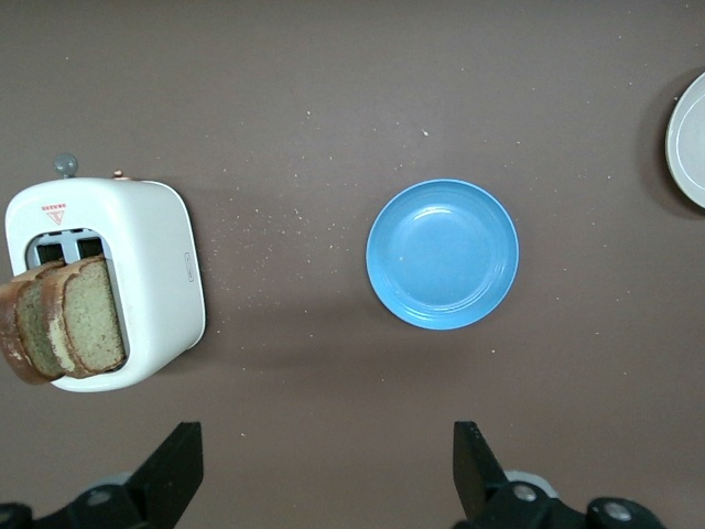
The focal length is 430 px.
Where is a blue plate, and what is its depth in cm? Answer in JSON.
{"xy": [443, 255], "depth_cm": 57.3}
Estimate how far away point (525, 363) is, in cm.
60.1
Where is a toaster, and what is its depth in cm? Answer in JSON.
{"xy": [154, 265], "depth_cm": 45.6}
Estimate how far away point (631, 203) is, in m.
0.57
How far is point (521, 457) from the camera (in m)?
0.62
